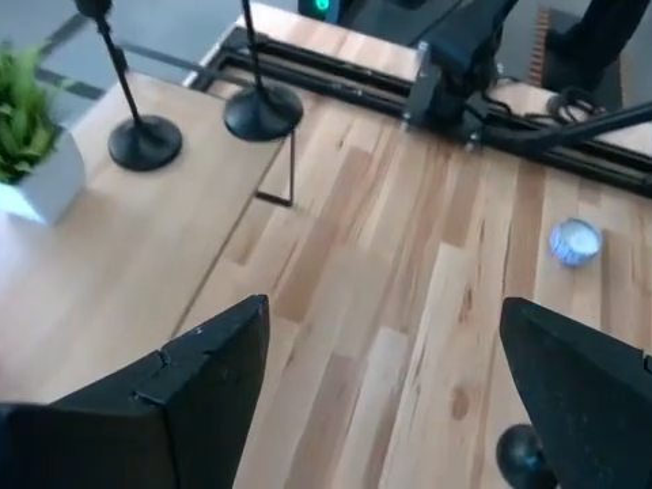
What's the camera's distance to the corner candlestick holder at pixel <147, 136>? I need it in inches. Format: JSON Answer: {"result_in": 17}
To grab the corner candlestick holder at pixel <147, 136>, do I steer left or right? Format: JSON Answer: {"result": "left"}
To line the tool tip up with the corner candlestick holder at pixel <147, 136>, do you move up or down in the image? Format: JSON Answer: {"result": "up"}
